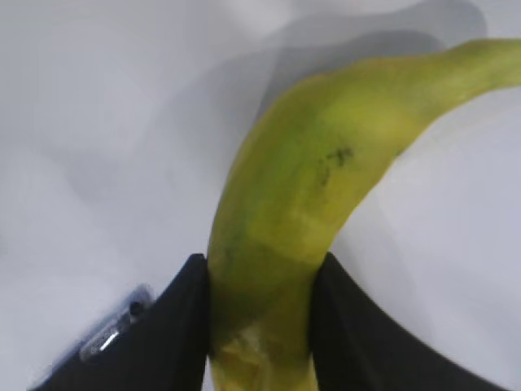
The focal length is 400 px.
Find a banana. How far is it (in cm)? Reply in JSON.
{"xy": [330, 138], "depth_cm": 8.8}
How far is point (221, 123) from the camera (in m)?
0.132
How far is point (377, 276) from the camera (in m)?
0.153
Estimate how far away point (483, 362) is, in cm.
16.9
